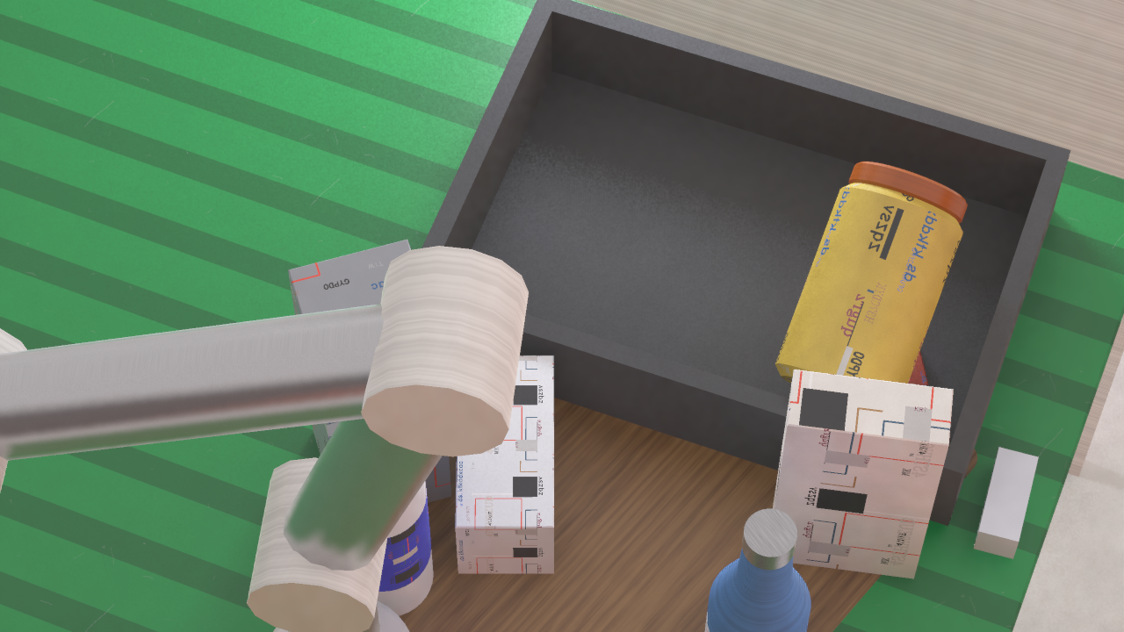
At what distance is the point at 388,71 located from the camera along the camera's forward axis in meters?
2.009

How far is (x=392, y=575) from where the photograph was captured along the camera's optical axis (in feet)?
5.710

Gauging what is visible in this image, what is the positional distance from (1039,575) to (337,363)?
136.7 centimetres

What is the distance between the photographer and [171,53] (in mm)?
2016

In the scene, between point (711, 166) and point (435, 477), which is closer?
point (435, 477)

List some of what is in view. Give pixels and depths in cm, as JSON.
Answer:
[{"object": "box", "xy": [861, 470], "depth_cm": 169.0}]

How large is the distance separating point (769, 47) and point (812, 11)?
0.237ft

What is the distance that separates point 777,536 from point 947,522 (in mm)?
288

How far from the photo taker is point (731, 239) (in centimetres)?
193.5

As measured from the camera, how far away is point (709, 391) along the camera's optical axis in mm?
1792

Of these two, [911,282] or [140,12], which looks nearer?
[911,282]

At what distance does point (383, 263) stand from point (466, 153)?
0.217 m

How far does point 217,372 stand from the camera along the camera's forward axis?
1.396 meters

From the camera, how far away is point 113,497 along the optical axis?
183.7 cm

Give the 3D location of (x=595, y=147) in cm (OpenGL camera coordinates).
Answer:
(2.4, 11.8, -197.3)

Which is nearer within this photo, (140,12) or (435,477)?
(435,477)

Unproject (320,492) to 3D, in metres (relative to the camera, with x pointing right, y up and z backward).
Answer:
(-0.130, -0.095, -1.508)

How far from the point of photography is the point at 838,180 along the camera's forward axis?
1959 millimetres
